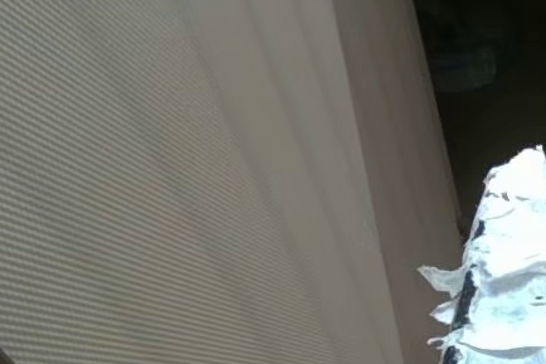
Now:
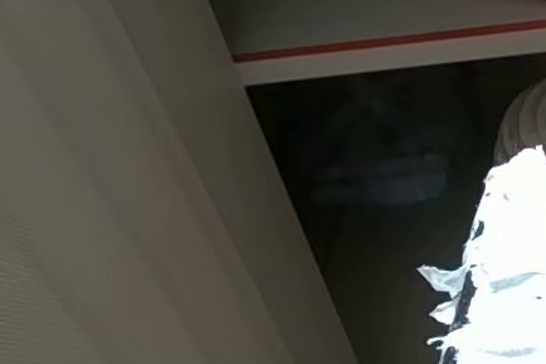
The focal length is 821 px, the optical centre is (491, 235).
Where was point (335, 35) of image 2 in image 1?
out of view
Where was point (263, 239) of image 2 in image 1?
[408, 24]
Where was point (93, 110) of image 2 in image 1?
out of view
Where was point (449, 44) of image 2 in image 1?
out of view
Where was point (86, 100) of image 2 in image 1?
out of view
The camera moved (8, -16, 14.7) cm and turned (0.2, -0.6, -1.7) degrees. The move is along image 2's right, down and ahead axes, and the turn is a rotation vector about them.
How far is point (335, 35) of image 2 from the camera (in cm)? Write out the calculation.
In image 1: out of view, so can't triangulate
Depth by eye ~ 46.5 cm
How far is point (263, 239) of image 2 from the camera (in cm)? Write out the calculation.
In image 1: (408, 24)
Lens distortion: small
Without the rotation = (408, 24) rotated by (-0.2, 0.6, 1.7) degrees = (423, 25)
Disparity in y = 25 - 239 = -214 px
Pixels from centre = 25 - 235 = -210 px
Depth = (focal length * move down - pixels from centre * move ahead) / disparity = (821 * (-16) - (-210) * 14.7) / (-214) = (-13136 - (-3087)) / (-214) = -10049 / (-214) = 47.0 cm
